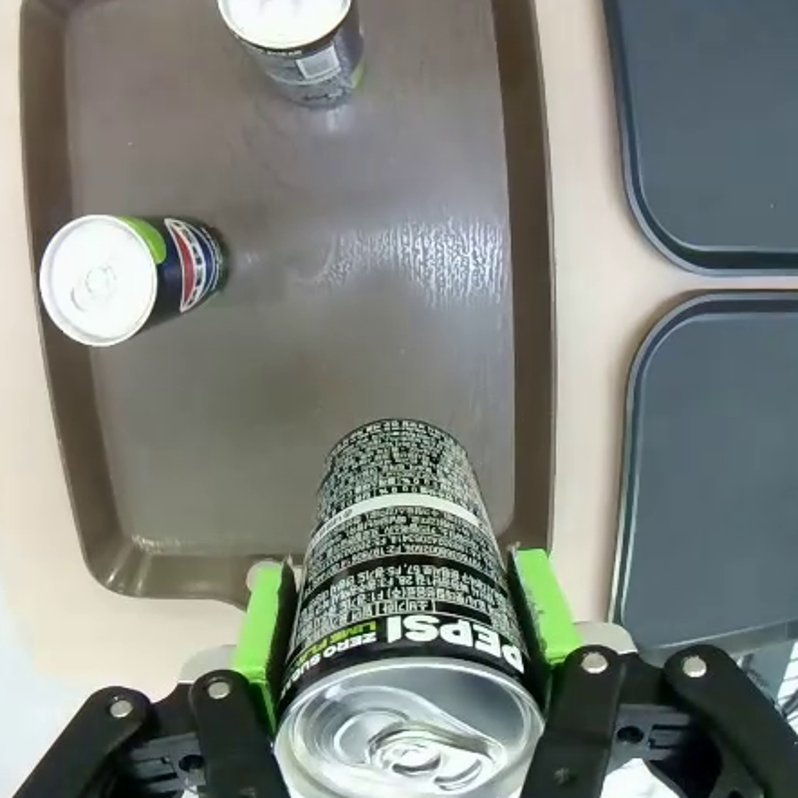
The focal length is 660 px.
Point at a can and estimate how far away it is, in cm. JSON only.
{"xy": [410, 708], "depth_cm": 10.4}
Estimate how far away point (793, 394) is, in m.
0.364
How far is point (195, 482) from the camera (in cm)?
39.1
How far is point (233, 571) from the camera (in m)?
0.398
